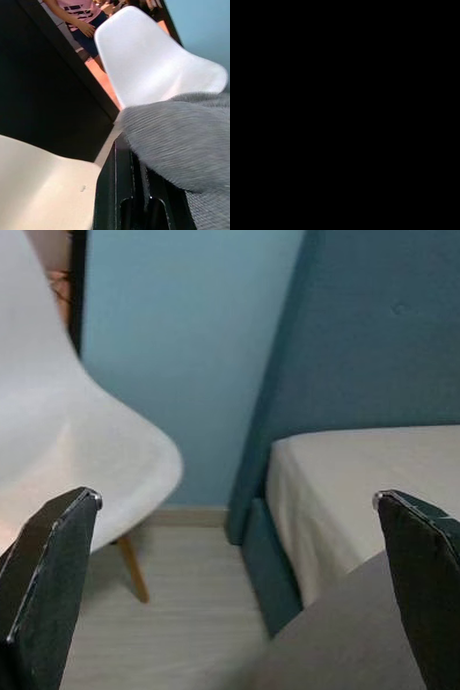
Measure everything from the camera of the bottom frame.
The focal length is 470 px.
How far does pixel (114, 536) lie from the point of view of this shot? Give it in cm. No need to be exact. 72 centimeters
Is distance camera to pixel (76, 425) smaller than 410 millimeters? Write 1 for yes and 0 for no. 0
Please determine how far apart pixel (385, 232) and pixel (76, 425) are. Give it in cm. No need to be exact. 66 centimeters
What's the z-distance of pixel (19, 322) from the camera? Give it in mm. 813 millimeters
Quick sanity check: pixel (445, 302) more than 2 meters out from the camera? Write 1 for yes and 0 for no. 0
